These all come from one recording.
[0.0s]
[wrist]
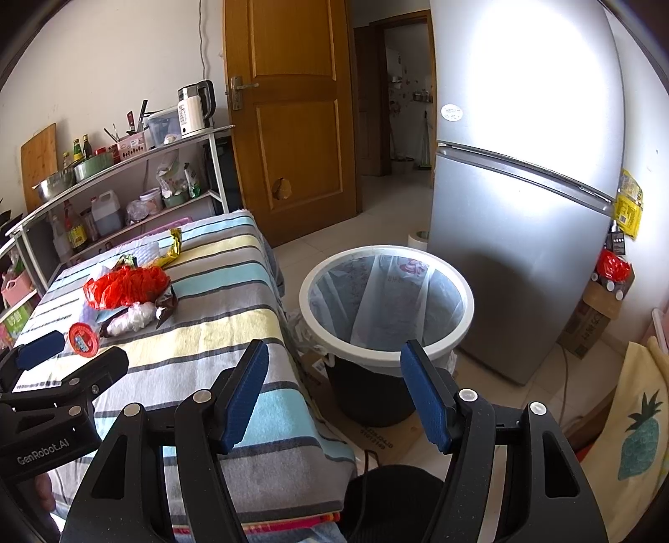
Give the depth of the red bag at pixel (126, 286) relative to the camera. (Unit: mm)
About 229 millimeters.
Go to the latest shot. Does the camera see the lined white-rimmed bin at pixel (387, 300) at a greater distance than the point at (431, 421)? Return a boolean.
True
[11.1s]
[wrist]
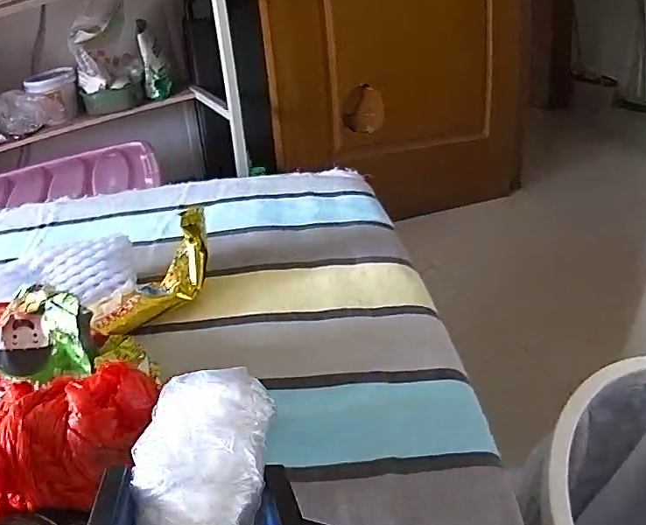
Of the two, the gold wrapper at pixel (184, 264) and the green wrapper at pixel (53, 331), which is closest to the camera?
The green wrapper.
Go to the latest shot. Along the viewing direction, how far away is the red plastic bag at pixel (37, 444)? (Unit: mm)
About 157 millimeters.
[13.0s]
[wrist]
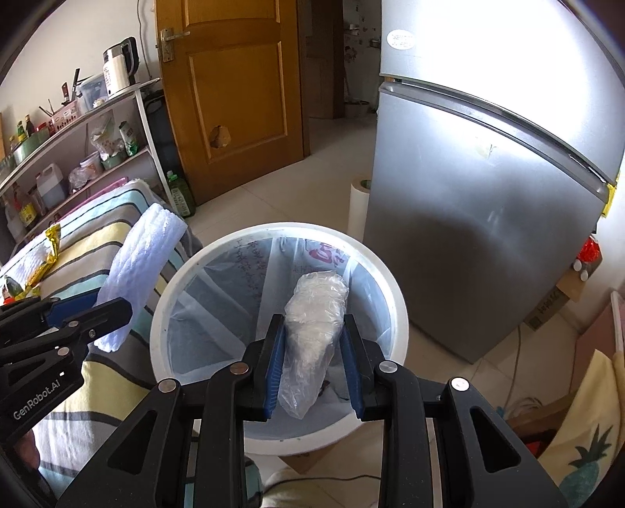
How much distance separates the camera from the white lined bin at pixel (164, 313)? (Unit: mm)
About 204 millimeters.
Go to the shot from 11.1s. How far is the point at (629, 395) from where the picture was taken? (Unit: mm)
About 320 millimeters.
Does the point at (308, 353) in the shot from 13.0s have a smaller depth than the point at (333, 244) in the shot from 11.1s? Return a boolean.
True
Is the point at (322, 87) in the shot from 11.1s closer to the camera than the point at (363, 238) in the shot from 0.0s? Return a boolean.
True
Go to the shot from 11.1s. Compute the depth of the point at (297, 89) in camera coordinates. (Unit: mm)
About 1170 millimeters.
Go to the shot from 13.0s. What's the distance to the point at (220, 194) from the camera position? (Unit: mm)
About 1231 millimeters.
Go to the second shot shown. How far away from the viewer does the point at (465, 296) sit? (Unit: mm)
About 1185 millimeters.
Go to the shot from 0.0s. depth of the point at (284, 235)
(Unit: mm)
About 1456 millimeters.
